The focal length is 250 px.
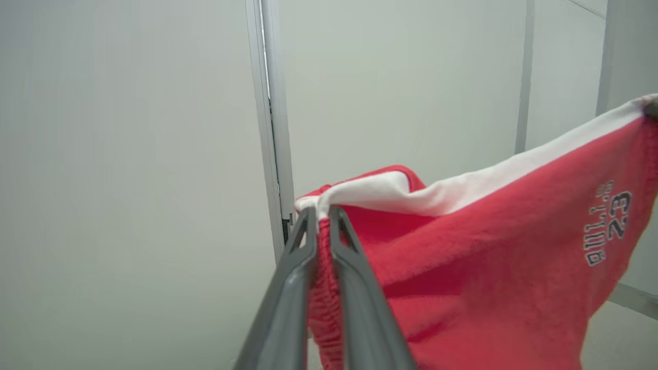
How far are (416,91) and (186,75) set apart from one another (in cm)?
65.3

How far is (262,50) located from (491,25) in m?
0.880

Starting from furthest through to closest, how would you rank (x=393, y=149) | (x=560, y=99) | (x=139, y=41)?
(x=560, y=99), (x=393, y=149), (x=139, y=41)

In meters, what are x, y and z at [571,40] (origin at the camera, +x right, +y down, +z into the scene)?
(1.020, -0.664, 0.993)

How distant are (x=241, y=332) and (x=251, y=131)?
539 mm

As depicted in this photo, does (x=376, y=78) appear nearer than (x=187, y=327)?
No

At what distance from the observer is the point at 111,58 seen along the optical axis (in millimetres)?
453

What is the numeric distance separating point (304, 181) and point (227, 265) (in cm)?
29.0

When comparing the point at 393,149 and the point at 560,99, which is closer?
the point at 393,149

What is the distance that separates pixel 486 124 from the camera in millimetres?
1002

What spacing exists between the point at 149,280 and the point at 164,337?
15.6 centimetres

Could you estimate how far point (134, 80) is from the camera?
1.564 feet

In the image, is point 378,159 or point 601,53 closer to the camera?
point 378,159

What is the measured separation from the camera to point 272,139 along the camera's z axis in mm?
631

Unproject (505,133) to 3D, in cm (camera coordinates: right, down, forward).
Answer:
(76.9, -27.8, 107.9)

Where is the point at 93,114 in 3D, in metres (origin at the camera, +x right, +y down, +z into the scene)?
(-0.447, -0.157, 0.457)

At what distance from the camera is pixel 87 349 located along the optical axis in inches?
20.32

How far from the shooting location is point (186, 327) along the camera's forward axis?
2.002ft

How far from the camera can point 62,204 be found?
458 millimetres

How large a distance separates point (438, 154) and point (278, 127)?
1.943 feet

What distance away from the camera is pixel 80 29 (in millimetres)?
422

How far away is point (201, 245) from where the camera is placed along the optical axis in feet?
1.946

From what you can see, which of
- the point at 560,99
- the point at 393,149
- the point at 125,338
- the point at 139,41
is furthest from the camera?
the point at 560,99
